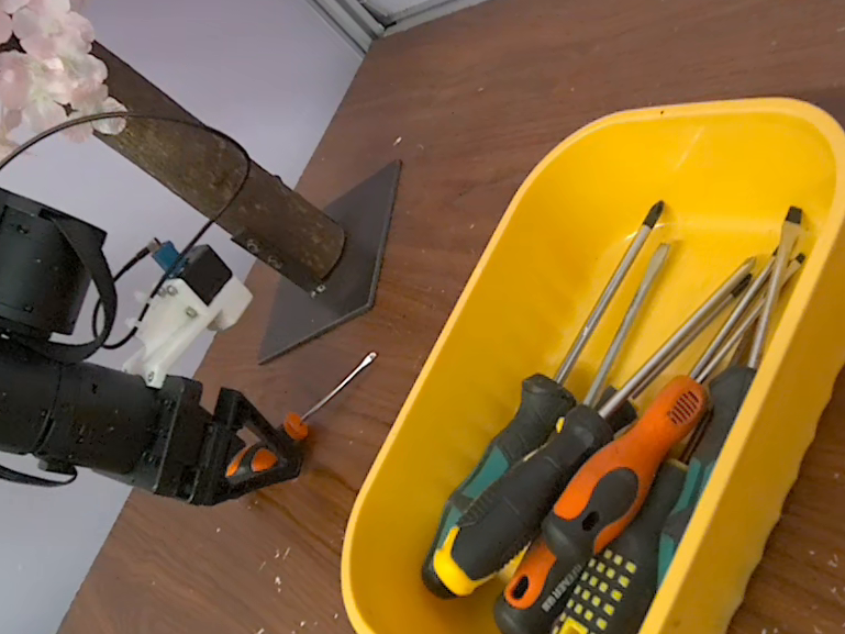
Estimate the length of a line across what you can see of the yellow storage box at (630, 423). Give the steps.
Actual span ≈ 16.7 cm
Edges: (440, 339), (787, 493)
Span in the image = sqrt((787 - 440)^2 + (493 - 339)^2) = 380 px
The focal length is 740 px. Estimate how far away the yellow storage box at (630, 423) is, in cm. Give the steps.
Depth = focal length * actual span / span in the image = 740 * 16.7 / 380 = 32.5 cm
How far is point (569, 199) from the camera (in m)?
0.37
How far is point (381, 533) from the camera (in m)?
0.35
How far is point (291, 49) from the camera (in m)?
0.79
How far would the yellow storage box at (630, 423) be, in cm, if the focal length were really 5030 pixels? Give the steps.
Depth = focal length * actual span / span in the image = 5030 * 16.7 / 380 = 221.1 cm
